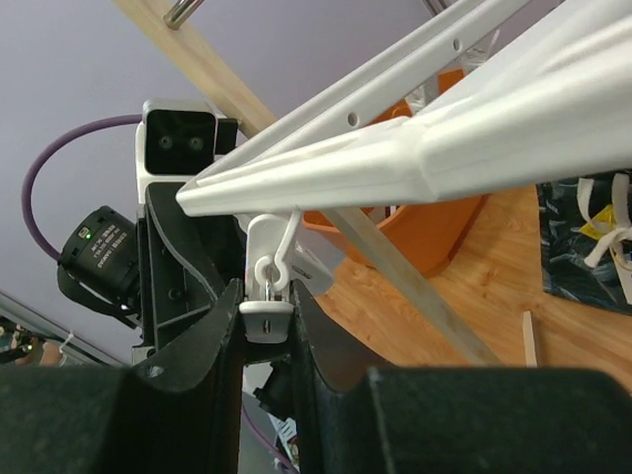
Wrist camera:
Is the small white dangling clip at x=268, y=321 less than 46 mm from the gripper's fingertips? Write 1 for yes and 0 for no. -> 1
